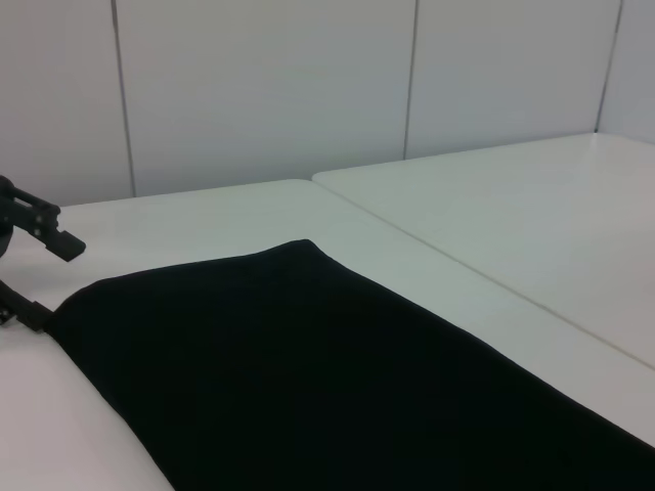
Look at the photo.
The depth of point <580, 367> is 16.3 inches.
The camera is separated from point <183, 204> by 27.6 inches.
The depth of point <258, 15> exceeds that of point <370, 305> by 10.2 inches.
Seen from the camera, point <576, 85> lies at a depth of 39.4 inches.
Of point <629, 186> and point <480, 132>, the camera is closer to point <629, 186>.
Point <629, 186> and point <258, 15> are 20.2 inches apart.
